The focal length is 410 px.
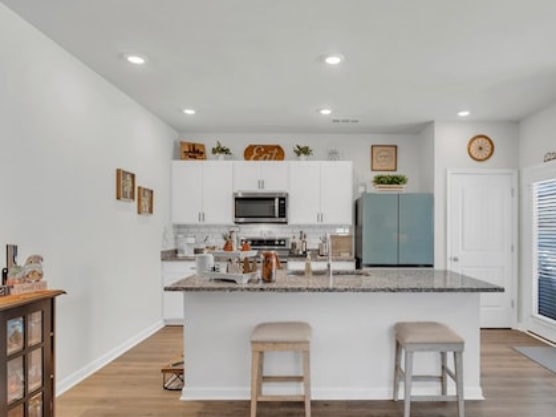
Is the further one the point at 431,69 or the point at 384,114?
the point at 384,114

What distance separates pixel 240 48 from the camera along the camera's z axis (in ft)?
10.3

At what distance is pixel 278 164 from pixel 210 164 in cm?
91

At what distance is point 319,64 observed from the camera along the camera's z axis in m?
3.36

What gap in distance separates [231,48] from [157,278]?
3.08 m

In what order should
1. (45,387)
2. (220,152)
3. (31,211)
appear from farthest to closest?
1. (220,152)
2. (31,211)
3. (45,387)

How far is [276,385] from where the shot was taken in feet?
9.79

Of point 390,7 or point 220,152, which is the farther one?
point 220,152

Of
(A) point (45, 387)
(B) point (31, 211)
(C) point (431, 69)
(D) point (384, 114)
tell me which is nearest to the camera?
(A) point (45, 387)

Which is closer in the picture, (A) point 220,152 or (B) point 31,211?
(B) point 31,211

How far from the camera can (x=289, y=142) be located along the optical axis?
5.83 m

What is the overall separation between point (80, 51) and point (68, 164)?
0.86 m

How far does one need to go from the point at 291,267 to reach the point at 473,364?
2.65 metres

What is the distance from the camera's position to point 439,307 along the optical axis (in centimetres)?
294

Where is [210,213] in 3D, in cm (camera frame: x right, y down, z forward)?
(-89, 7, 557)

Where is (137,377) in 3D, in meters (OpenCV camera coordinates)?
(-1.18, 1.43, 3.47)

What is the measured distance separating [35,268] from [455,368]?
261cm

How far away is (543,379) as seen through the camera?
10.5 feet

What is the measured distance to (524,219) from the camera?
15.5 feet

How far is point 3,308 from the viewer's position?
6.79 ft

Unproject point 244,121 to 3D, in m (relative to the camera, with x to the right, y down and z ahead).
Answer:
(-0.40, -1.09, 5.26)

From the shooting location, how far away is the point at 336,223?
215 inches

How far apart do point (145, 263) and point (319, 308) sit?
99.1 inches
